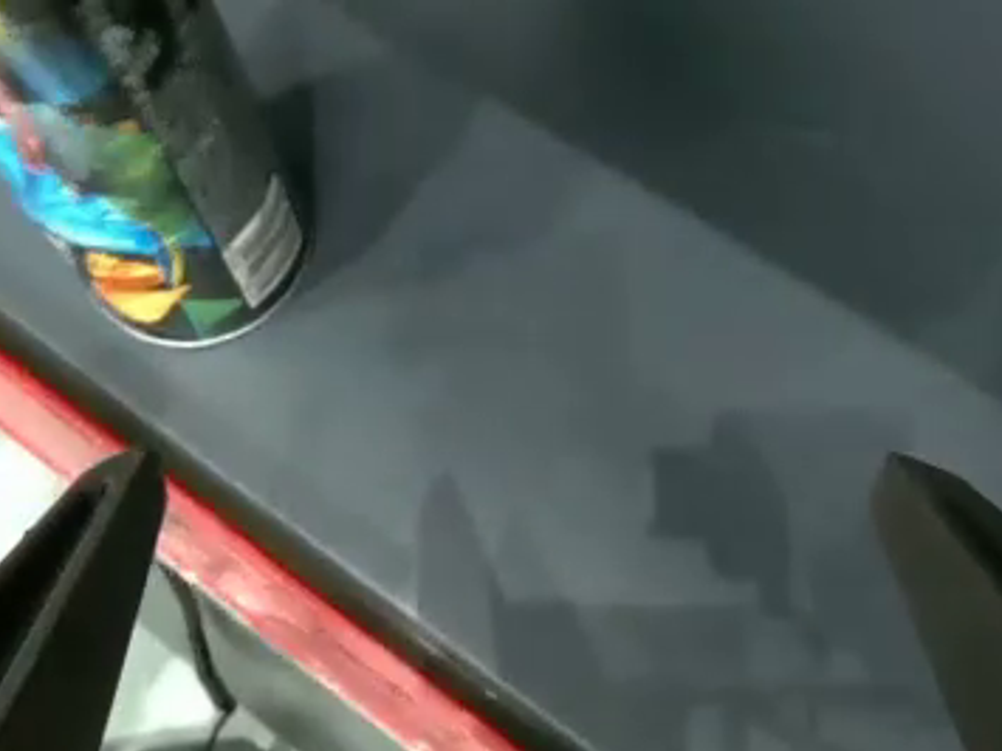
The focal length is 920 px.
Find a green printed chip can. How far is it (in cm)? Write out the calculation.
Pixel: (151, 170)
Edges: (15, 196), (239, 65)
Size in pixels = √((239 − 15)² + (196 − 65)²) = 259 px
Real size ≈ 6.2 cm
Depth = focal length × real size / size in pixels = 920 × 6.2 / 259 = 22.0 cm
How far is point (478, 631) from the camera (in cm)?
25.4
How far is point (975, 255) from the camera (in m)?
0.270
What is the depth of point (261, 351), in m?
0.279
